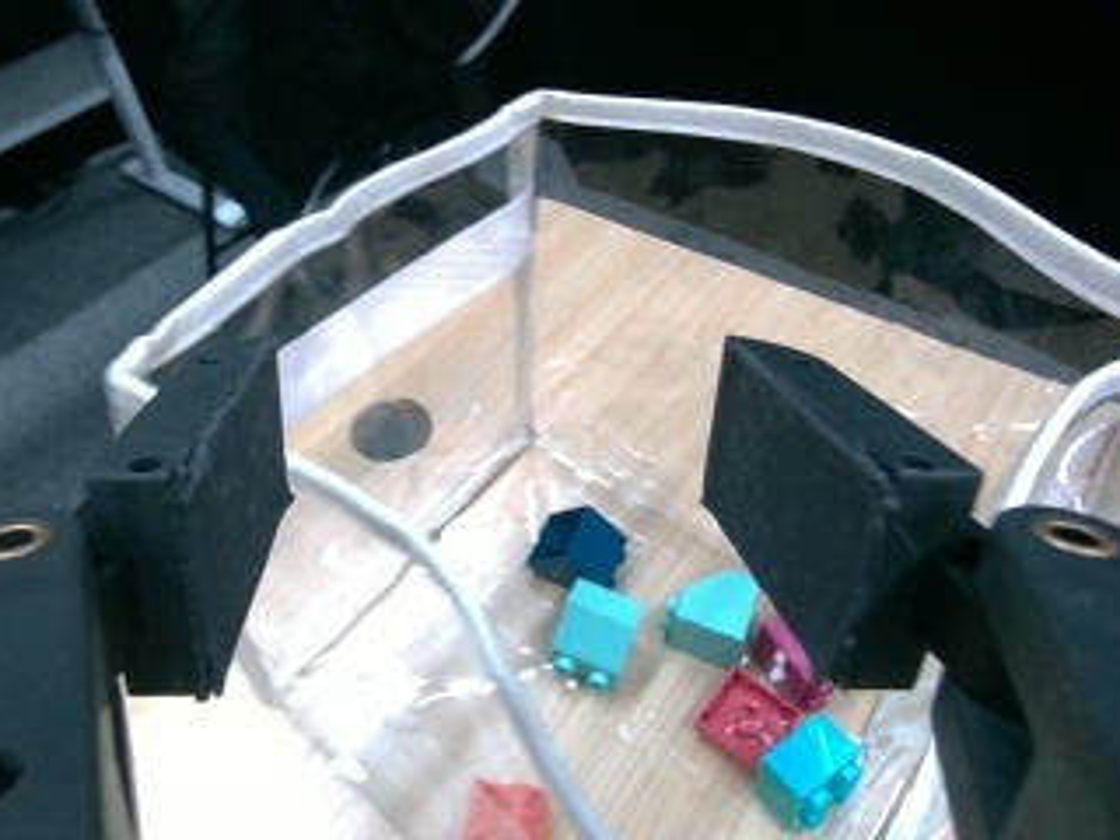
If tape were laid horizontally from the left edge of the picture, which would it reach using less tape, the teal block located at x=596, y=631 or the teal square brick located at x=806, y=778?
The teal block
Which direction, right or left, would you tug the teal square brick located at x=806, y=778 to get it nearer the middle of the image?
Left
